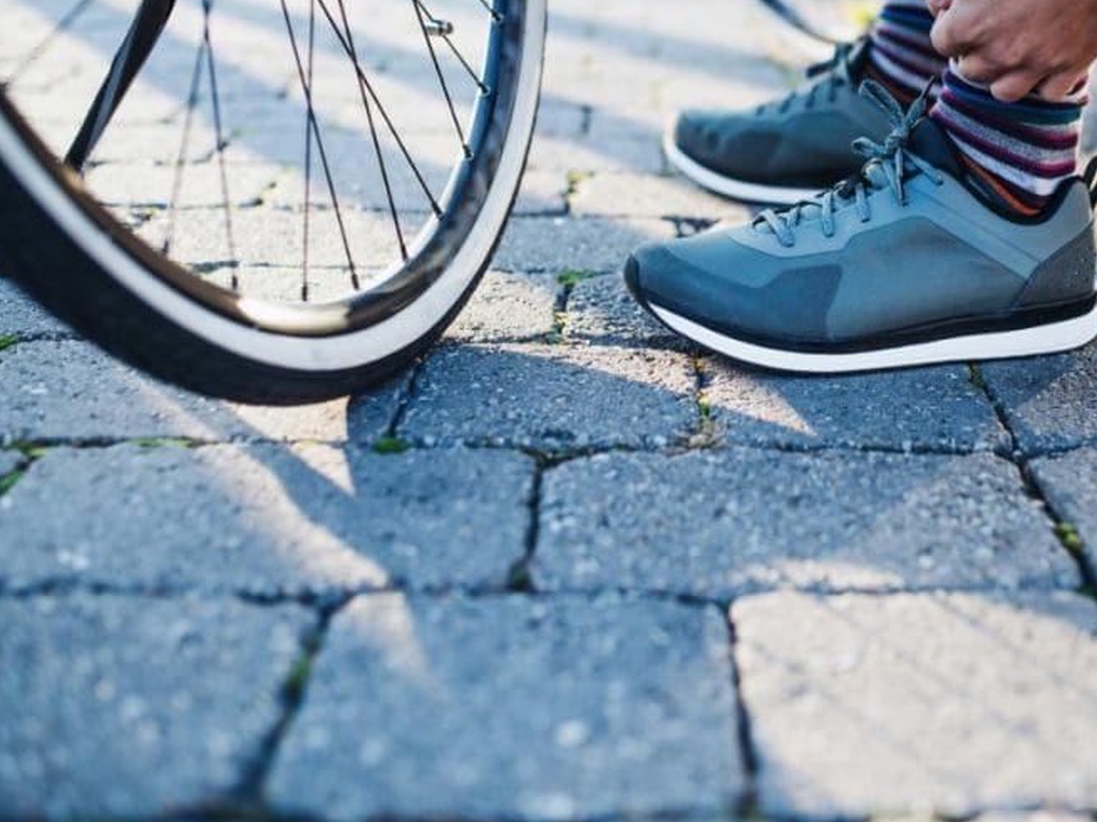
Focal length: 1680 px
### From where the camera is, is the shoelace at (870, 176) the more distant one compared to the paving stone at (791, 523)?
Yes.

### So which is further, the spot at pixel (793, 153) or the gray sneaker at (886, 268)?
spot at pixel (793, 153)

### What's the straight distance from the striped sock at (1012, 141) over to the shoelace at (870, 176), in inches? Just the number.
3.9

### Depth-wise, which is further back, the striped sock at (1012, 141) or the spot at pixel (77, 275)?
striped sock at (1012, 141)

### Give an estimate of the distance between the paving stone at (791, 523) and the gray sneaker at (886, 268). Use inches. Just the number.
9.3

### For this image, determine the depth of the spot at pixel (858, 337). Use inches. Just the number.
42.8

